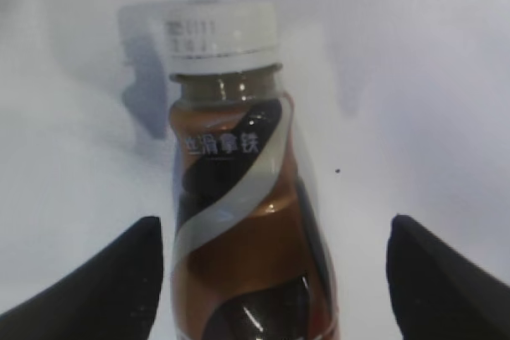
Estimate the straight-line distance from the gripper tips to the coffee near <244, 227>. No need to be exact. 1 cm
